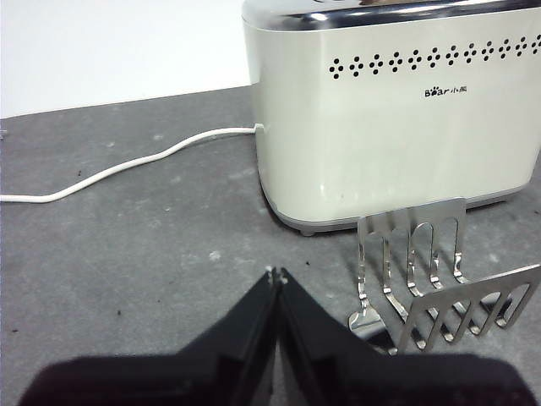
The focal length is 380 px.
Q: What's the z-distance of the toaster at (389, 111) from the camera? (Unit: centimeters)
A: Approximately 27.0 cm.
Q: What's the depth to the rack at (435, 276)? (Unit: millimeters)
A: It's roughly 288 mm from the lens.
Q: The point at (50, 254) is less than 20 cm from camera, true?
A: no
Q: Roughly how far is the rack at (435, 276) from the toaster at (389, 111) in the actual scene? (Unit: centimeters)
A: Estimated: 12.7 cm.
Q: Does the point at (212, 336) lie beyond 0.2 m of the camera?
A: no
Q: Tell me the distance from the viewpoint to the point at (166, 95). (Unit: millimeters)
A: I'd estimate 728 mm.
